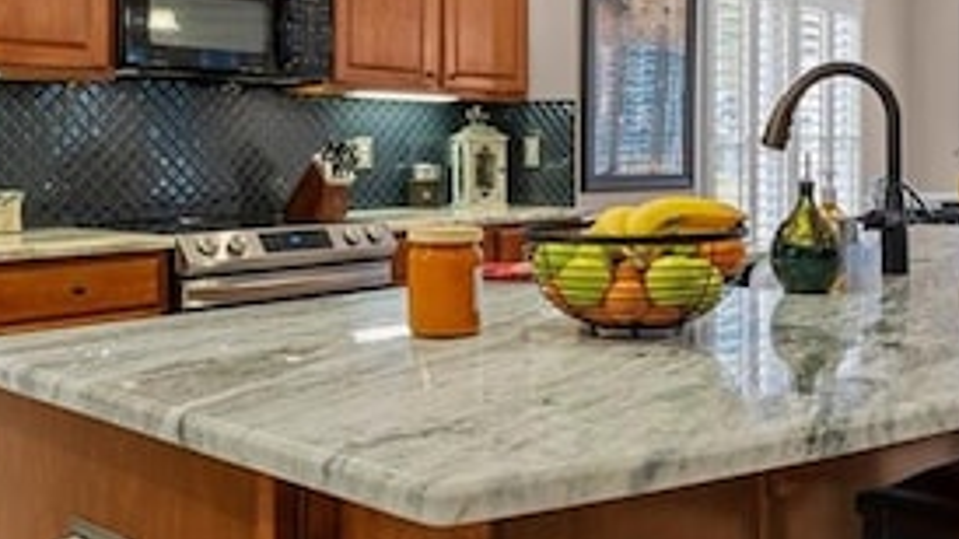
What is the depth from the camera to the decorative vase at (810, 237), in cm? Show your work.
Edge pixels: (806, 180), (805, 295)
Actual size parallel to the image plane ≈ 18.3 cm
Size in pixels = √((806 - 805)² + (295 - 180)²) = 115 px
Focal length ≈ 1130 px
Depth = focal length × actual size / size in pixels = 1130 × 18.3 / 115 = 179.8 cm
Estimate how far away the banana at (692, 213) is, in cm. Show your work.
Edge pixels: (625, 220), (744, 214)
Actual size parallel to the image plane ≈ 14.6 cm
Size in pixels = √((744 - 625)² + (220 - 214)²) = 119 px
Depth = focal length × actual size / size in pixels = 1130 × 14.6 / 119 = 138.6 cm
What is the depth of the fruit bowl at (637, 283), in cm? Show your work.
Edge pixels: (530, 263), (743, 269)
Actual size parallel to the image plane ≈ 25.4 cm
Size in pixels = √((743 - 530)² + (269 - 263)²) = 213 px
Depth = focal length × actual size / size in pixels = 1130 × 25.4 / 213 = 134.8 cm
